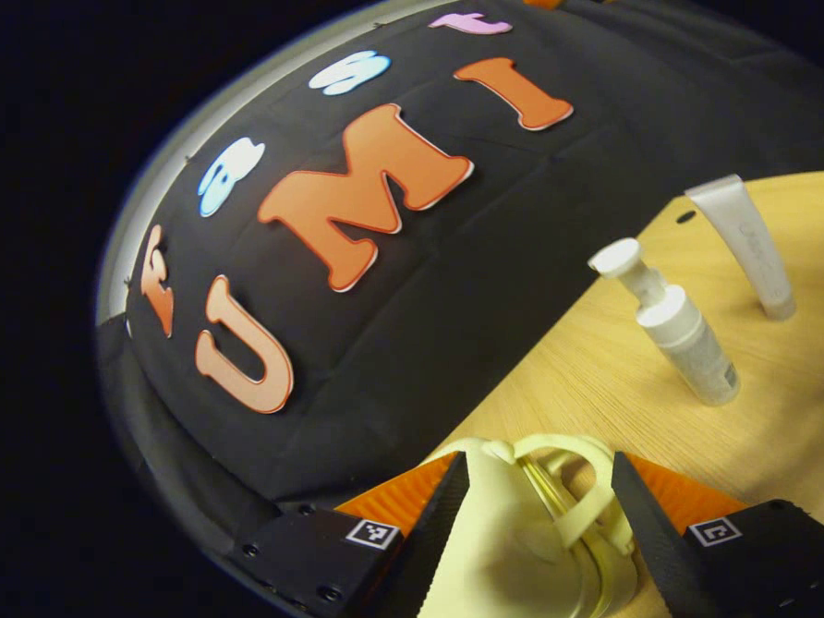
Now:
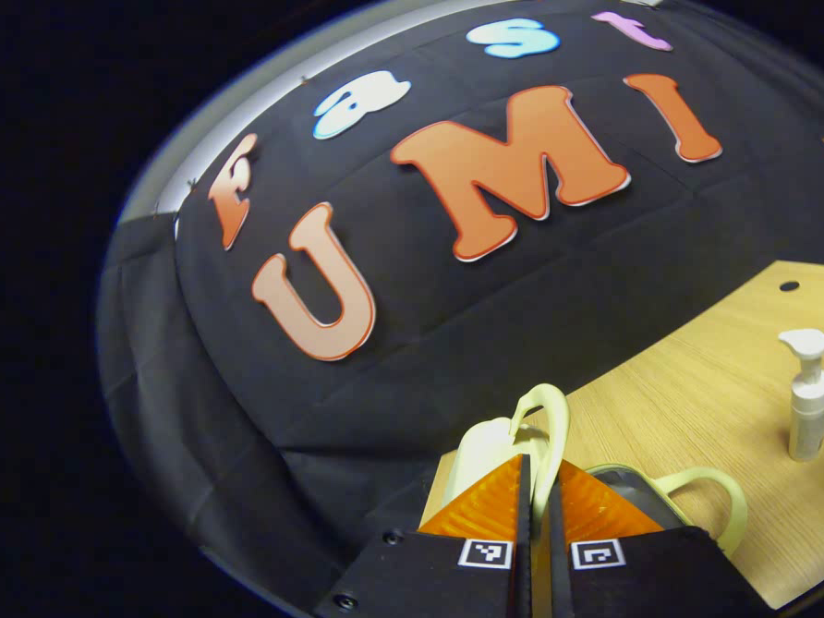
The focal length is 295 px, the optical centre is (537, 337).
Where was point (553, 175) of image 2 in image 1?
[397, 188]
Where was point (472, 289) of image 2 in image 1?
[360, 314]
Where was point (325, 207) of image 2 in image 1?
[222, 279]
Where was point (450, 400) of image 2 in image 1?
[383, 421]
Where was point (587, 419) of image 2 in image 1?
[508, 408]
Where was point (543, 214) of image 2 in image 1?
[397, 227]
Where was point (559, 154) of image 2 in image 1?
[397, 167]
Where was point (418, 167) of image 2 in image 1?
[281, 221]
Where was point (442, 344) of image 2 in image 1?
[355, 371]
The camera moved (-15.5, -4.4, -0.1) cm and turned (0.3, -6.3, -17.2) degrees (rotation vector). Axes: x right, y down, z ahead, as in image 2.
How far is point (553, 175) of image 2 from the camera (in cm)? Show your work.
Match in image 1: (397, 188)
Lens distortion: too large to triangulate
Estimated depth: about 51.9 cm
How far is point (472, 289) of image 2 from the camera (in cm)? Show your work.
Match in image 1: (360, 314)
Lens distortion: too large to triangulate
Estimated depth: about 60.2 cm
